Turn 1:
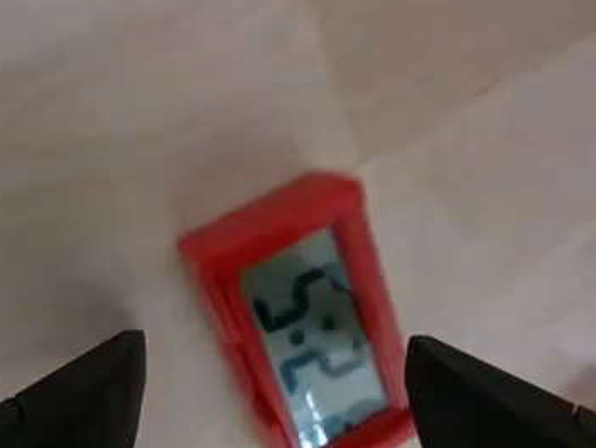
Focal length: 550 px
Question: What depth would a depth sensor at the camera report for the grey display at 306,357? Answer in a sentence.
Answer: The distance between the camera and the grey display at 306,357 comes out to 11.4 cm.

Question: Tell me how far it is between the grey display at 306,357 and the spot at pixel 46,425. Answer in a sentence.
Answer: The distance from the grey display at 306,357 to the spot at pixel 46,425 is 6.1 cm.

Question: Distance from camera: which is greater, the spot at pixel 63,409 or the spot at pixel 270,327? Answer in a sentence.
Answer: Looking at the spot at pixel 63,409 and the spot at pixel 270,327, the one further back is the spot at pixel 270,327.

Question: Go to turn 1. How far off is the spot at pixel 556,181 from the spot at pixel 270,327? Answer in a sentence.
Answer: The distance from the spot at pixel 270,327 to the spot at pixel 556,181 is 9.3 cm.

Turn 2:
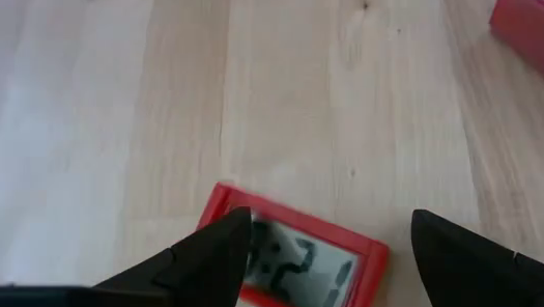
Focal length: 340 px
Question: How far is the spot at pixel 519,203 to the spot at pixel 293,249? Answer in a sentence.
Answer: The distance separating the spot at pixel 519,203 and the spot at pixel 293,249 is roughly 7.4 cm.

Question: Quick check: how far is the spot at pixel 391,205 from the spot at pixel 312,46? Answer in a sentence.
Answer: The distance separating the spot at pixel 391,205 and the spot at pixel 312,46 is roughly 7.6 cm.

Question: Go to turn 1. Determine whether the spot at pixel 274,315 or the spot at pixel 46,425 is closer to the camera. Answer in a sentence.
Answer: Between the spot at pixel 274,315 and the spot at pixel 46,425, the one more in the foreground is the spot at pixel 46,425.

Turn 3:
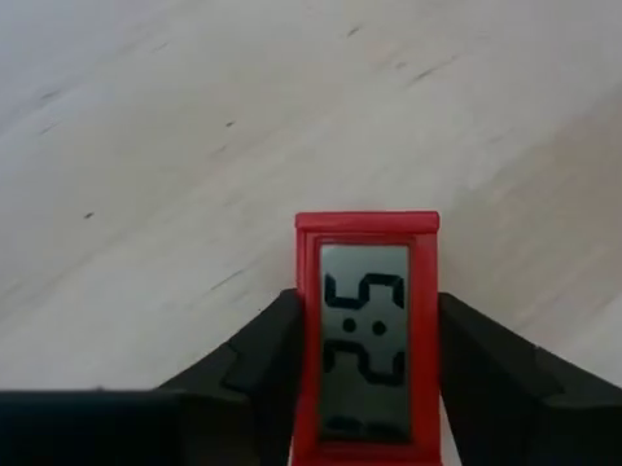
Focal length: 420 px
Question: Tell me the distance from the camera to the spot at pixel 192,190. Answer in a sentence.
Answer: From where the picture was taken, the spot at pixel 192,190 is about 11.6 cm away.

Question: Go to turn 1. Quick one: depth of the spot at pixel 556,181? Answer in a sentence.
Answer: The photo places the spot at pixel 556,181 at a depth of 15.7 cm.

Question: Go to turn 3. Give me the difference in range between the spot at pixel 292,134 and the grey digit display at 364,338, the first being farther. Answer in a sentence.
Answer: Seen from the camera, the spot at pixel 292,134 lies further off than the grey digit display at 364,338 by about 2.3 cm.

